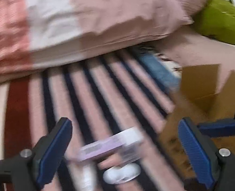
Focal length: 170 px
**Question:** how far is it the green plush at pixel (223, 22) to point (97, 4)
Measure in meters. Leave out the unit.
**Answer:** 0.547

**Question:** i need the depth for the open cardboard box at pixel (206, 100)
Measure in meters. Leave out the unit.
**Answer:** 0.327

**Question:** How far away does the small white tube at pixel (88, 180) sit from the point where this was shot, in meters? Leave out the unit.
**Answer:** 0.254

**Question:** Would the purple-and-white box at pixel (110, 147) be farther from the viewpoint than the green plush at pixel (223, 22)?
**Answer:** No.

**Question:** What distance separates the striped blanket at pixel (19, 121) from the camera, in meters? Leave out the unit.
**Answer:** 0.332

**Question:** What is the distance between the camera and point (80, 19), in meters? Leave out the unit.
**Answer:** 0.469

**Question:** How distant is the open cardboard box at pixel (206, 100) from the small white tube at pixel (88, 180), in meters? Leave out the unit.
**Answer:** 0.290

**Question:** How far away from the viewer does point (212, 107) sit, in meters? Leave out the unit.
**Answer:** 0.345

